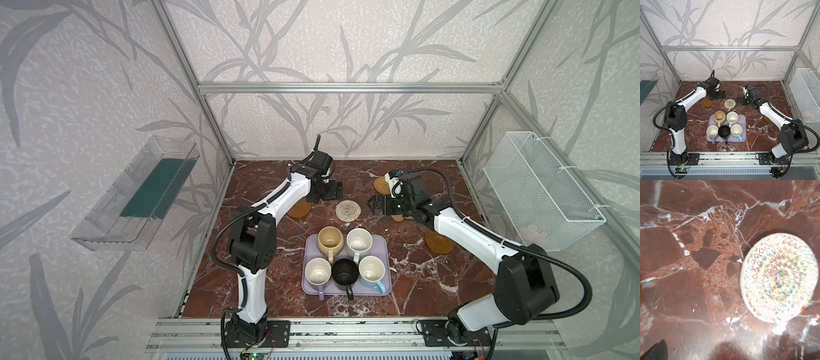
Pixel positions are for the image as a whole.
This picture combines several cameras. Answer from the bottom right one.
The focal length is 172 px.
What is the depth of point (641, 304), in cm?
18.2
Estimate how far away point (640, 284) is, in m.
0.181
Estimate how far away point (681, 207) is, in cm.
18.7
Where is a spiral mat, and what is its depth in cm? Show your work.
Pixel: (779, 277)
Endpoints: (763, 320), (793, 235)
Span in pixels = sqrt((793 - 763)^2 + (320 - 235)^2) = 90 px
Actual span ≈ 10.7 cm
Depth = focal length * actual span / span in pixels = 172 * 10.7 / 90 = 20.4 cm
